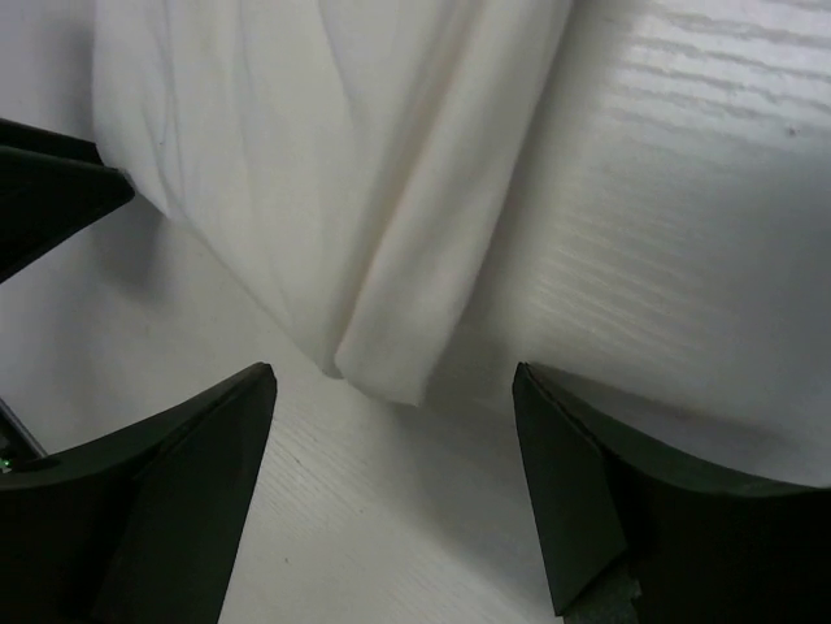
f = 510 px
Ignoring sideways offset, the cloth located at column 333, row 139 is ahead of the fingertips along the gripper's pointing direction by 2 inches.
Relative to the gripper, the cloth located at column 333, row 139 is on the left.
